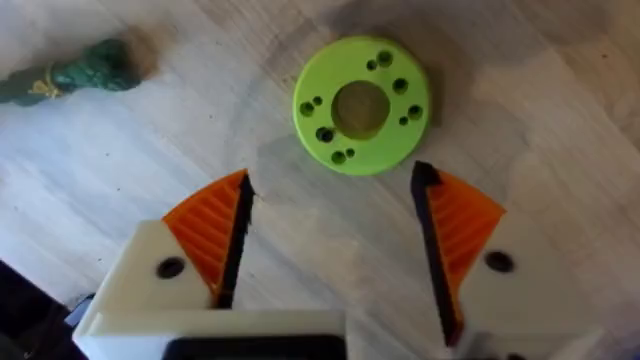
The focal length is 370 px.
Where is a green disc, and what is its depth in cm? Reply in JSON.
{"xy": [365, 60], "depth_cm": 23.1}
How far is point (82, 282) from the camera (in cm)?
34.1
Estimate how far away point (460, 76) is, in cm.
24.8
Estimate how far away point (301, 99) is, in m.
0.24
